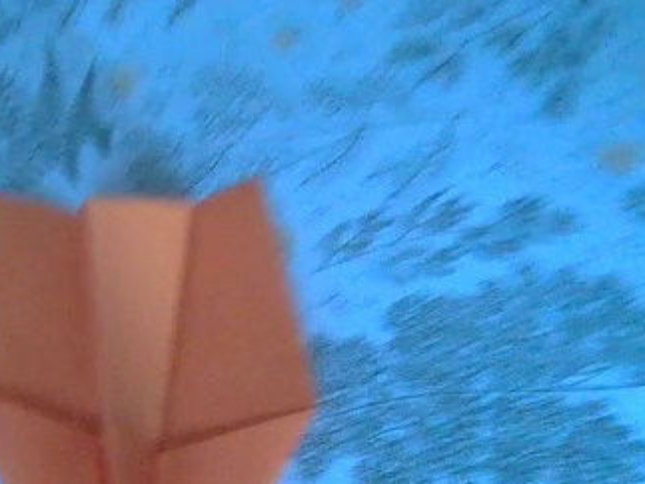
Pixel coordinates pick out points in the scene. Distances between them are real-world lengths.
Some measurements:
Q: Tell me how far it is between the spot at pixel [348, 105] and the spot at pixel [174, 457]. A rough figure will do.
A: 17 cm.
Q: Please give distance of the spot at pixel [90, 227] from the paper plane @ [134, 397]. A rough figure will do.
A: 7 cm.
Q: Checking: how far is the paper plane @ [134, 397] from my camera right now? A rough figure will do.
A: 29 cm.
